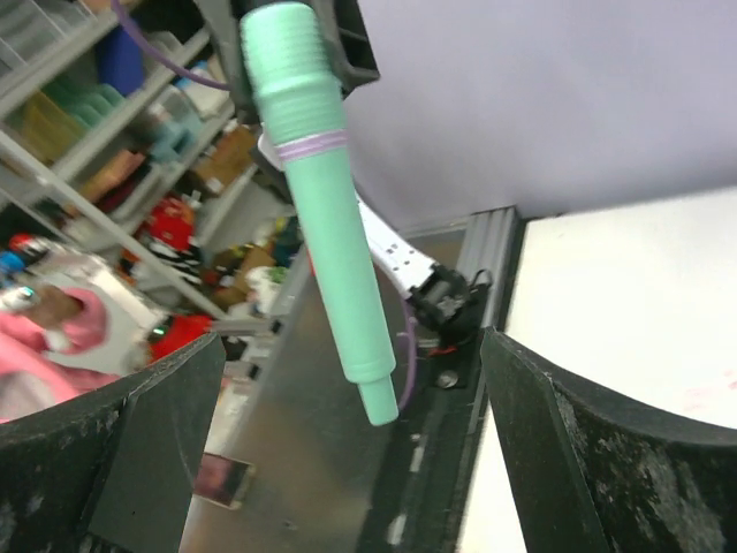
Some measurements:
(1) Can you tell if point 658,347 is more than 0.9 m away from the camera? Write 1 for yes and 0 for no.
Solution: 0
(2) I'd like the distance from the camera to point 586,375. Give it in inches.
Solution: 23.7 in
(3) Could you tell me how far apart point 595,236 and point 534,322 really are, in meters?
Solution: 0.182 m
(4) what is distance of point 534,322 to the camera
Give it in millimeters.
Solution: 698 mm
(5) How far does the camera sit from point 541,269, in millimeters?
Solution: 755 mm
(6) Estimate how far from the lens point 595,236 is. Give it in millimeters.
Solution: 737 mm
